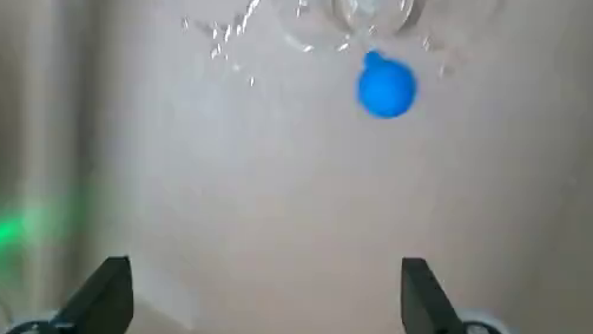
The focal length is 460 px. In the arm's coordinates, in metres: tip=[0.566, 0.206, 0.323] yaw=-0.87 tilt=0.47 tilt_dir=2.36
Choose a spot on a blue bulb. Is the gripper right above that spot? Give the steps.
Blue bulb: at (387, 85)
Spot straight below the gripper: (440, 110)
Offset right in the image ≈ 0.006 m (measured parallel to the ground, though from here the point appears left of the landing spot)
Offset up in the image ≈ 0.047 m
Image right, in the arm's axes = (cos(yaw), sin(yaw)) = (cos(-0.87), sin(-0.87)) = (0.645, -0.764)
Image up, in the arm's axes = (-sin(yaw), cos(yaw)) = (0.764, 0.645)
Move = offset right × image right + offset up × image up = 0.006 × (0.645, -0.764) + 0.047 × (0.764, 0.645) = (0.040, 0.026) m
Goal = tip + move = (0.566, 0.206) + (0.040, 0.026) = (0.606, 0.232) m
Distance to move = √(0.040² + 0.026²) = 0.048 m
Lined up (within 0.02 m)? 0.048 ≥ 0.02, so no
